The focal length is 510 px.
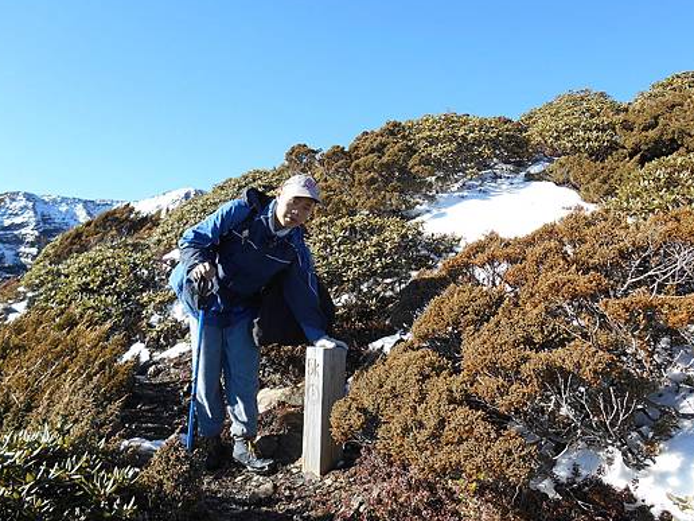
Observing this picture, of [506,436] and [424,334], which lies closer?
[506,436]

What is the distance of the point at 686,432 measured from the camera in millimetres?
2920

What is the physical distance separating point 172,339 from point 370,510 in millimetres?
4780

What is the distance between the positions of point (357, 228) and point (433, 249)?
108 centimetres

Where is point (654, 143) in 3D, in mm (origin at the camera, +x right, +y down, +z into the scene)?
(5556, -2114, 9011)

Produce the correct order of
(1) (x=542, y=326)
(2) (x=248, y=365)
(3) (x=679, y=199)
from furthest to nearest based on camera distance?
(3) (x=679, y=199), (2) (x=248, y=365), (1) (x=542, y=326)

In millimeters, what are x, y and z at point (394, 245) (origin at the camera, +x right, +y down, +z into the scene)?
(601, -184, 6348)

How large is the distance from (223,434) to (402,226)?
3.57 m

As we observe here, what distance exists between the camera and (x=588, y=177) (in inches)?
354

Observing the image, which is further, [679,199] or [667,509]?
[679,199]

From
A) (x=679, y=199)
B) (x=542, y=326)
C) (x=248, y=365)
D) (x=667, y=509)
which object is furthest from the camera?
(x=679, y=199)

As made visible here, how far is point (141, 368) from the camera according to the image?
675cm

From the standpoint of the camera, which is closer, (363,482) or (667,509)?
(667,509)

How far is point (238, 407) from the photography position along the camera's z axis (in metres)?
3.98

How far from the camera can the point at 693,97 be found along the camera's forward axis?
32.2ft

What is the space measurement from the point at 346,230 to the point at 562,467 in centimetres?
438

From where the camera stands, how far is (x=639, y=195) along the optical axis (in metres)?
6.32

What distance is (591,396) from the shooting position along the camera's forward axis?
9.63 feet

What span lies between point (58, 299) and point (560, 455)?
312 inches

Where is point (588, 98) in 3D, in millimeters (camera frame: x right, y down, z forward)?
(7900, -5276, 16394)

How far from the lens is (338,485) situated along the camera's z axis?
362 centimetres

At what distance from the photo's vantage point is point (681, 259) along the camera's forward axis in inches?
137

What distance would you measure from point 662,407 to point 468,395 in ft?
3.77
